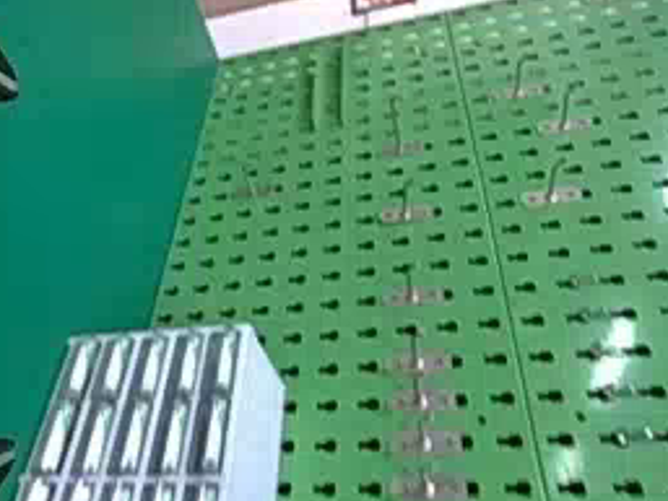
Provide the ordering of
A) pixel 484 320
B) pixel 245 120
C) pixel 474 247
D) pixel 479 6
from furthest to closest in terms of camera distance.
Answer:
pixel 479 6
pixel 245 120
pixel 474 247
pixel 484 320

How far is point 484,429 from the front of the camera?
624mm

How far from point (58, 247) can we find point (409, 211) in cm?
49.2

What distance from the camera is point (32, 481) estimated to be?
1.639 feet

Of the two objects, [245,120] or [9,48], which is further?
[245,120]

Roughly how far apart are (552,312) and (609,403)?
0.410 ft

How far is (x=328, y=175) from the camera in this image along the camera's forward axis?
3.104ft

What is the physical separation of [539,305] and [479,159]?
27.9 cm

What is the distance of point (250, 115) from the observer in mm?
1110

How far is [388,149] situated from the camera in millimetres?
958

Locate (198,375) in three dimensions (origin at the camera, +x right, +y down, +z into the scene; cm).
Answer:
(-13.6, 12.6, 54.9)

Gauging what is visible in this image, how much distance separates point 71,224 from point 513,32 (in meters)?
0.885

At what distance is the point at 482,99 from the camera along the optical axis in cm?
99.4

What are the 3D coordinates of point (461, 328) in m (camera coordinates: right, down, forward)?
(0.155, 0.097, 0.711)

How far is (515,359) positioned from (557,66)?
0.586 metres

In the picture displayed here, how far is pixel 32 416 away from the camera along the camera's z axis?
0.540 meters

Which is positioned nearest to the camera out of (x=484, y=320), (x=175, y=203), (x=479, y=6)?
(x=484, y=320)

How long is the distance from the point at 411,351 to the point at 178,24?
2.500 ft

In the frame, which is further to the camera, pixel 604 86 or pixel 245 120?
pixel 245 120

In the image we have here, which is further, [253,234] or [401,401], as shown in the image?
[253,234]

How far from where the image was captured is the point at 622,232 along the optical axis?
2.505 ft

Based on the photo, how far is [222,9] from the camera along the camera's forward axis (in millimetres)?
1724

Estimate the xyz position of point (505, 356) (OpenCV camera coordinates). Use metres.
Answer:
(0.198, 0.125, 0.677)
